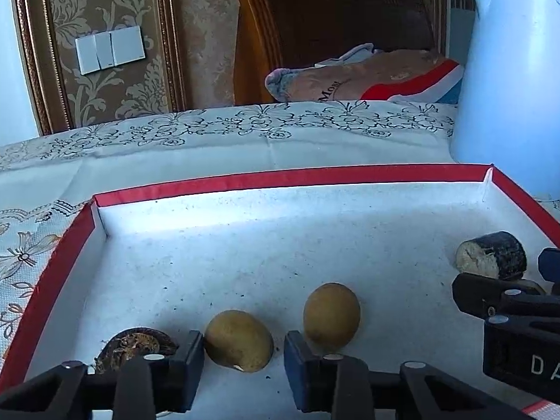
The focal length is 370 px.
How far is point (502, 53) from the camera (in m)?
0.243
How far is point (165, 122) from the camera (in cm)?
47.7
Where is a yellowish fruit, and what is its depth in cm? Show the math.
Position in the image: (237, 340)
Opposite edges: (205, 330), (272, 349)
Apparent span = sqrt((272 - 205)^2 + (349 - 330)^2) = 70 px
Actual span ≈ 3.1 cm
Distance = focal length * actual span / apparent span = 370 * 3.1 / 70 = 16.4 cm
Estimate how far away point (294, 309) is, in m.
0.196
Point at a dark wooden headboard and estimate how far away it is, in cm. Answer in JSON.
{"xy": [301, 16], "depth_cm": 107.9}
